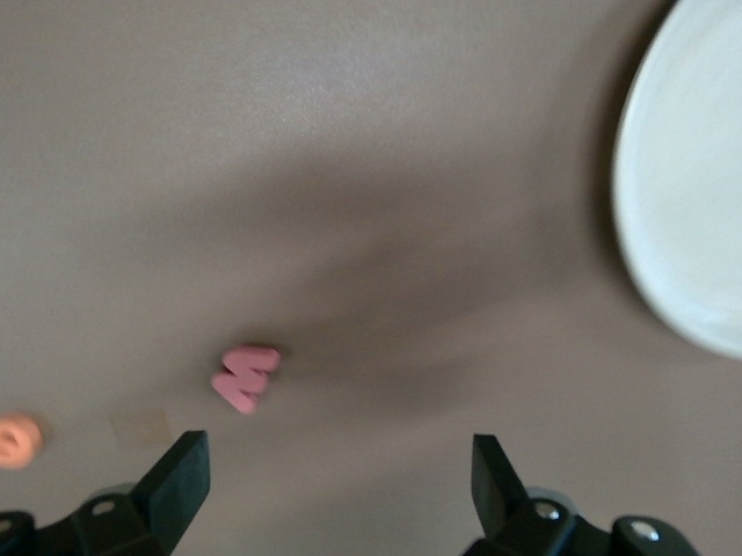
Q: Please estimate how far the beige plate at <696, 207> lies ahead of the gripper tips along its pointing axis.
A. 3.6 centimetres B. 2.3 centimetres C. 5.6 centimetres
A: C
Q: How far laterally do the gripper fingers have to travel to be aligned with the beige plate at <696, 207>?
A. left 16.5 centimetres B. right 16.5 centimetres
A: B
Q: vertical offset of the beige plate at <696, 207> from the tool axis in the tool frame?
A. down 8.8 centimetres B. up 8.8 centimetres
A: B
